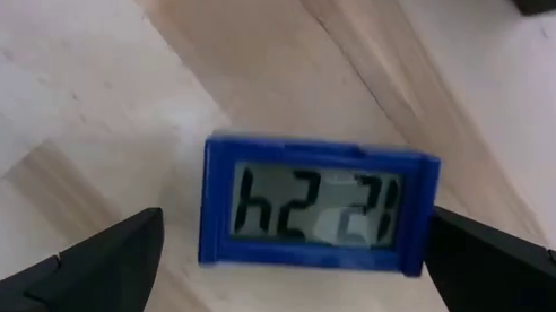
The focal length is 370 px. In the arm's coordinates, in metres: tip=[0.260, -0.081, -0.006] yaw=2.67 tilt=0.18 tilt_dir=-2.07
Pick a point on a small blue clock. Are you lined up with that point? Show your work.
Small blue clock: at (314, 202)
Where the gripper would land: (300, 226)
Gap right in the picture ≈ 0.003 m
Gap up in the picture ≈ 0.010 m
Picture right, in the arm's axes = (cos(yaw), sin(yaw)) = (cos(2.67), sin(2.67)) = (-0.891, 0.454)
Picture up, in the arm's axes = (-sin(yaw), cos(yaw)) = (-0.454, -0.891)
Move = gap right × picture right + gap up × picture up = 0.003 × (-0.891, 0.454) + 0.010 × (-0.454, -0.891) = (-0.007, -0.008) m
New position = tip + move = (0.260, -0.081) + (-0.007, -0.008) = (0.253, -0.089) m
Distance to move = √((-0.007)² + (-0.008)²) = 0.011 m
Lined up (within 0.02 m)? 0.011 < 0.02, so yes
